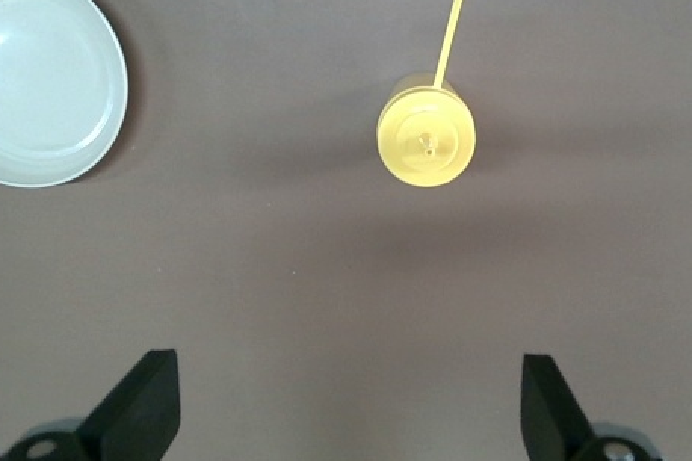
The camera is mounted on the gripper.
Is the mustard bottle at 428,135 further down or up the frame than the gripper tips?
Up
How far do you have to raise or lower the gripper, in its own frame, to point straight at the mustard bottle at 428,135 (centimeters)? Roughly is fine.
Up 5 cm
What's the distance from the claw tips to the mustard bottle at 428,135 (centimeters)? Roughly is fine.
Around 21 cm
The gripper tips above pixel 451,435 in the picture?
Yes
